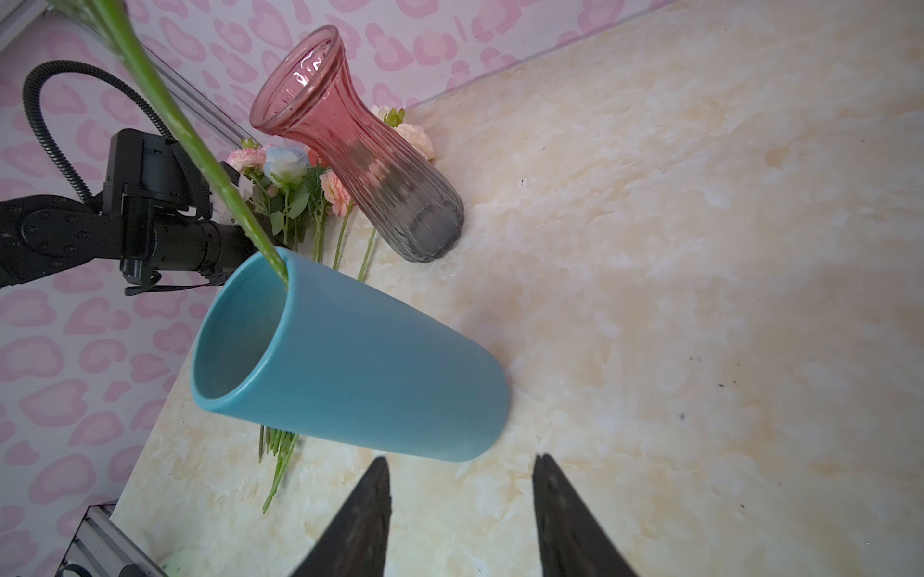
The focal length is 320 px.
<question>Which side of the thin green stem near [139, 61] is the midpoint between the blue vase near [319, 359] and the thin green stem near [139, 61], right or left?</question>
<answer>right</answer>
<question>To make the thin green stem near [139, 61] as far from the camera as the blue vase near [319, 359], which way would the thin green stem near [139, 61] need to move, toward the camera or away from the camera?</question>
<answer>away from the camera</answer>
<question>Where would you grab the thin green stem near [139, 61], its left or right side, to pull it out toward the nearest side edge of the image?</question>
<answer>left</answer>
